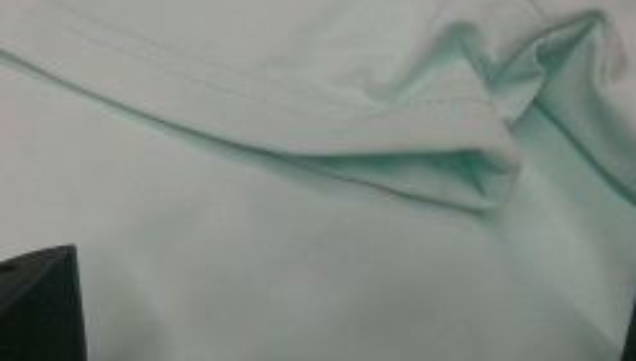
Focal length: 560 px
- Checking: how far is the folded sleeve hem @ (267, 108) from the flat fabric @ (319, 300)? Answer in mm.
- 37 mm
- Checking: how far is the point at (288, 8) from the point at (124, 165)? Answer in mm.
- 48 mm
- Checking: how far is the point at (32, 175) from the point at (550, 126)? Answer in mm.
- 104 mm
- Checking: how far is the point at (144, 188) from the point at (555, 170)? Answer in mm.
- 76 mm
